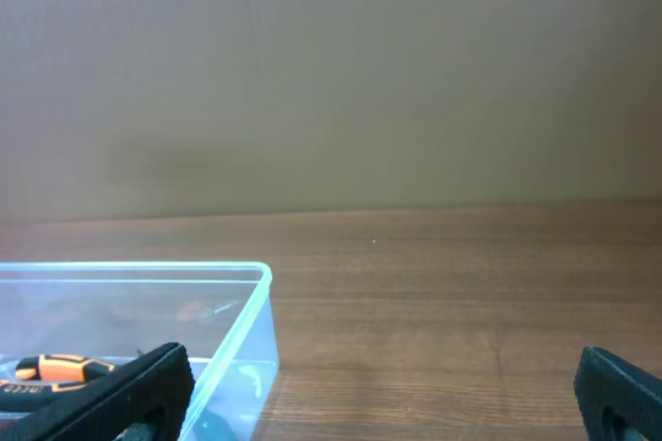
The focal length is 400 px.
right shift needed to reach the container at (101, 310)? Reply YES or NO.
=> NO.
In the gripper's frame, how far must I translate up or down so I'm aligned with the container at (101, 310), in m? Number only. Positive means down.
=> 0.145
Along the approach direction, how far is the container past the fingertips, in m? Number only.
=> 0.207
